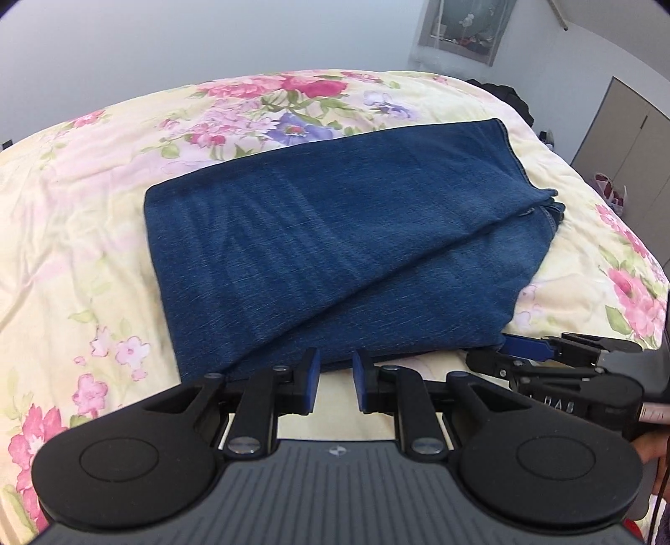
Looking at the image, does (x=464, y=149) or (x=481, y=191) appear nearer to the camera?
(x=481, y=191)

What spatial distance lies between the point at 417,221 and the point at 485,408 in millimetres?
254

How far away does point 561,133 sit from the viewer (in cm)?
218.3

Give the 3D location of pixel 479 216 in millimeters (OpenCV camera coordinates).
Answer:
(161, -72, 322)

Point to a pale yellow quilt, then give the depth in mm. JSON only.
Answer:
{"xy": [84, 234], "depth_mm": 252}

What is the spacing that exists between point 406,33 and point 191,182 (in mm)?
2054

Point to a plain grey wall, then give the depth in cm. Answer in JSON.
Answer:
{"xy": [167, 37], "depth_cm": 103.8}

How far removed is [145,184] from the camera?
0.302 m

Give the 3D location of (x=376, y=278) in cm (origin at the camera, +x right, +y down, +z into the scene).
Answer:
(3.2, -0.2, 24.8)

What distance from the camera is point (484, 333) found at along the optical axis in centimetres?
22.7

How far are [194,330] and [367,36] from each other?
200.3 centimetres

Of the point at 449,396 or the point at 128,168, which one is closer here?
the point at 449,396

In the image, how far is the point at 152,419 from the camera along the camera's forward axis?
62mm

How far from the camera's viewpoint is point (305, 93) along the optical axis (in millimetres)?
475

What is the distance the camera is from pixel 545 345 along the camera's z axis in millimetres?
212

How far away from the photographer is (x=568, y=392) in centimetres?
14.5

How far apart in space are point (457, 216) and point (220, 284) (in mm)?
249

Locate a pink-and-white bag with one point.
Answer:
(609, 188)

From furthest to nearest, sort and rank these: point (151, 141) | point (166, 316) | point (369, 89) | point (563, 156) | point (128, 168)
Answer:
1. point (563, 156)
2. point (369, 89)
3. point (151, 141)
4. point (128, 168)
5. point (166, 316)

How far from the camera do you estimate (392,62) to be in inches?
66.12
